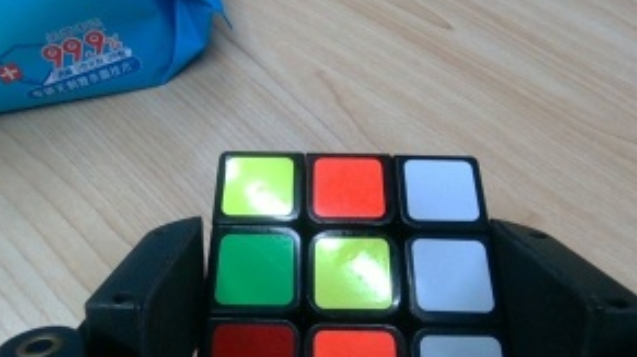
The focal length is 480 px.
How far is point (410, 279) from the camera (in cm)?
8.0
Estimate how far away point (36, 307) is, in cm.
14.5
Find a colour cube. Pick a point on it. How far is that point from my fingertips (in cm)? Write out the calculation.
Where the fingertips would meet: pixel (332, 259), depth ≈ 11.2 cm
Colour cube: pixel (355, 344), depth ≈ 7.5 cm
Ahead = object depth − fingertip depth = 7.5 − 11.2 = -3.7 cm
Right of the fingertips ≈ 0.1 cm
Down from the fingertips ≈ 1.1 cm
Total distance = √(ahead² + right² + down²) = √((-3.7)² + 0.1² + 1.1²) = 3.9 cm
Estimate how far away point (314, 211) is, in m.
0.086
